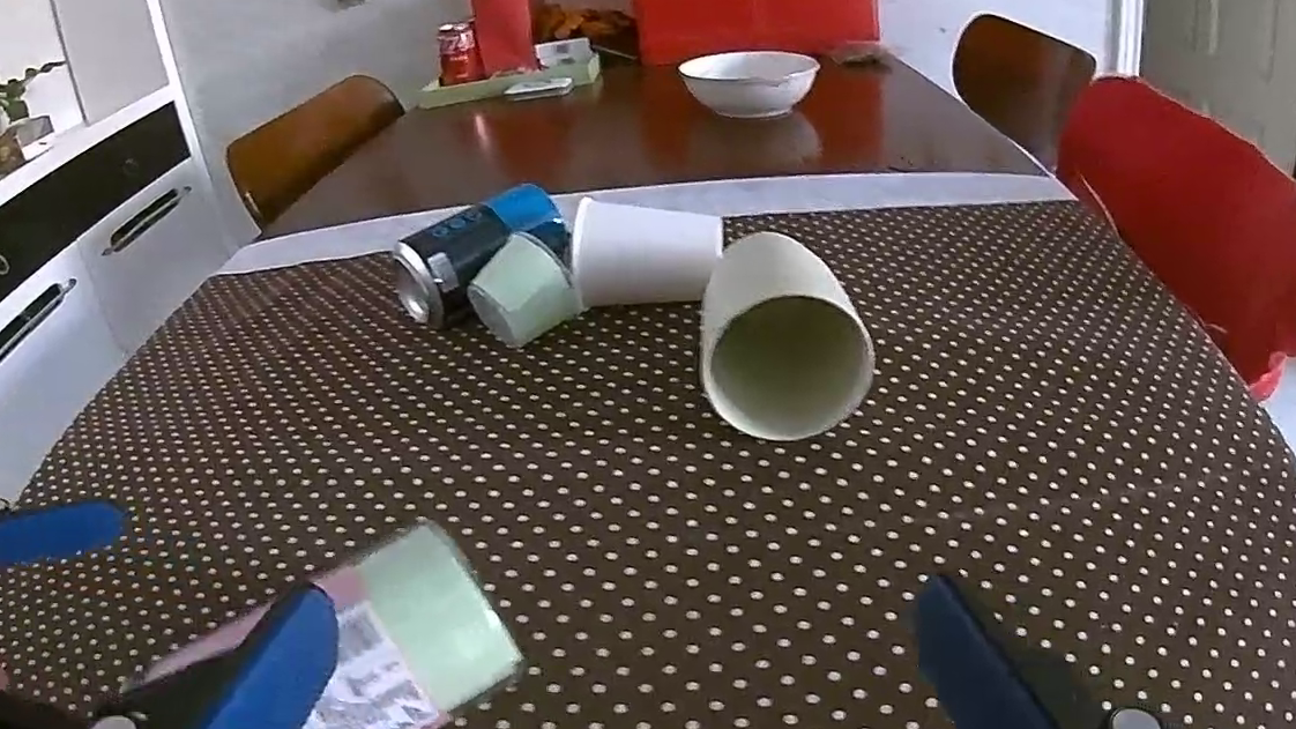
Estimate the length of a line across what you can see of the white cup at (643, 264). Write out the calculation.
Physical size ≈ 6.0 cm
Opposite edges: (638, 303), (652, 208)
Size in pixels = sqrt((652 - 638)^2 + (303 - 208)^2) = 96 px
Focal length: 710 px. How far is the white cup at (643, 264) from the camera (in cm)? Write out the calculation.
Depth = focal length * physical size / size in pixels = 710 * 6.0 / 96 = 44.4 cm
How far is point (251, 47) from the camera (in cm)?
132.2
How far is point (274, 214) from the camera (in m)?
0.893
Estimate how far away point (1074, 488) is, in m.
0.291
